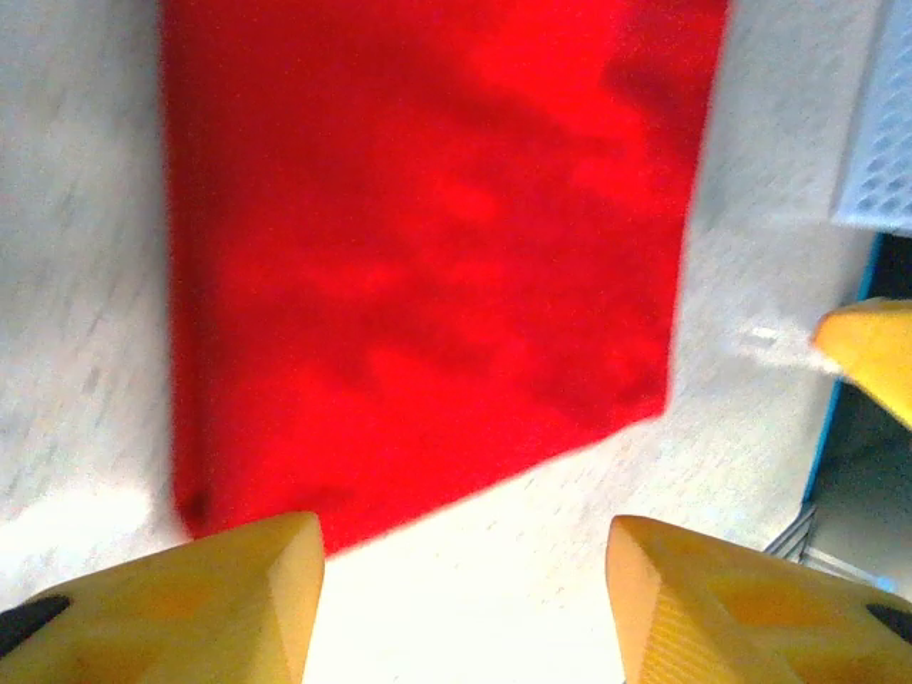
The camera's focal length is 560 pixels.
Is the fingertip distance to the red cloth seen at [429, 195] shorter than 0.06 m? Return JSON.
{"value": false}

